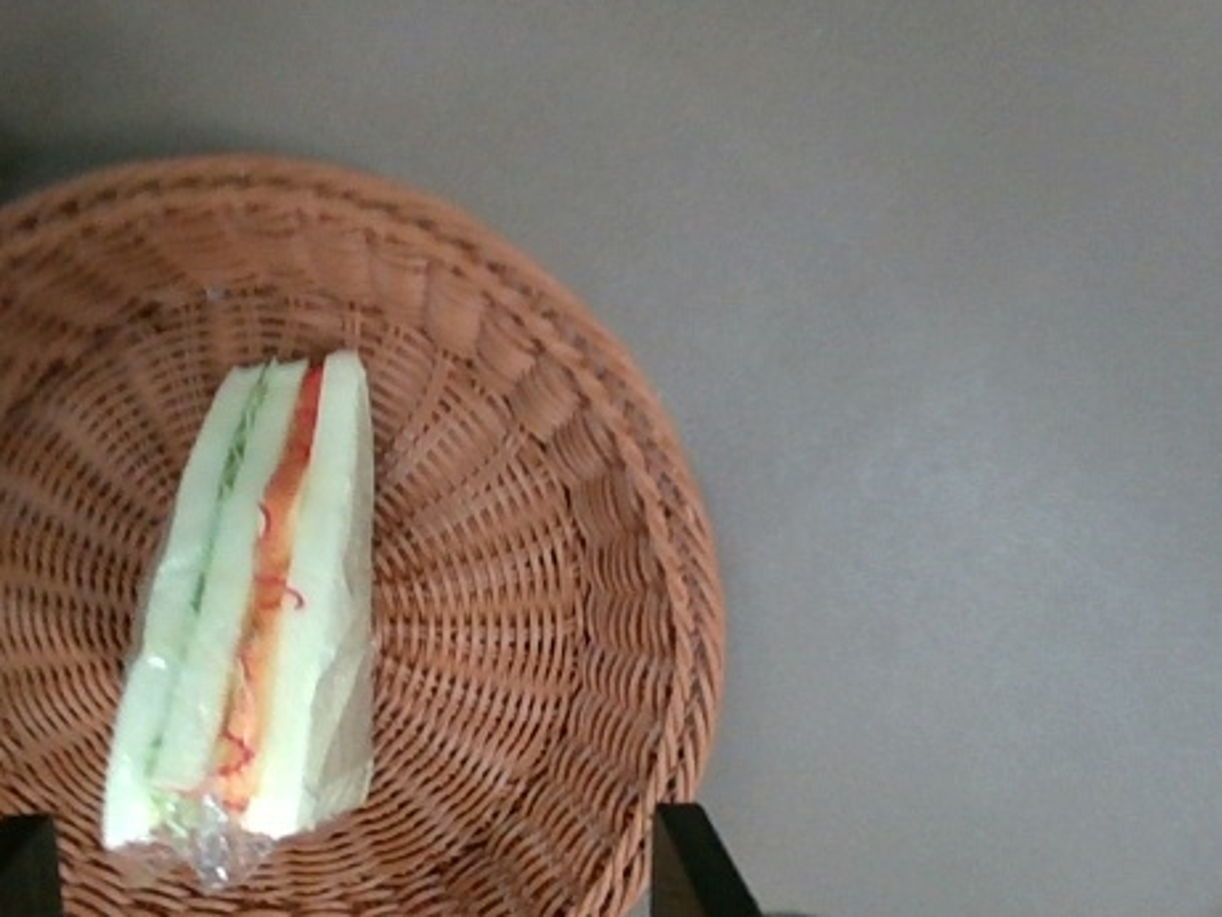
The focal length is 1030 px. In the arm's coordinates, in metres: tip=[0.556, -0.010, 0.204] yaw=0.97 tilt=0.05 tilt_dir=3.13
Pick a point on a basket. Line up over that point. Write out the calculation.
Basket: at (515, 369)
Going straight down, the gripper lands at: (470, 571)
Gap right in the picture ≈ 0.016 m
Gap up in the picture ≈ 0.068 m
Picture right, in the arm's axes = (cos(yaw), sin(yaw)) = (cos(0.97), sin(0.97)) = (0.565, 0.825)
Picture up, in the arm's axes = (-sin(yaw), cos(yaw)) = (-0.825, 0.565)
Move = gap right × picture right + gap up × picture up = 0.016 × (0.565, 0.825) + 0.068 × (-0.825, 0.565) = (-0.047, 0.052) m
Goal = tip + move = (0.556, -0.010) + (-0.047, 0.052) = (0.509, 0.042) m
Length of the move = √((-0.047)² + 0.052²) = 0.070 m
Lined up before moving (within 0.02 m)? 0.070 ≥ 0.02, so no
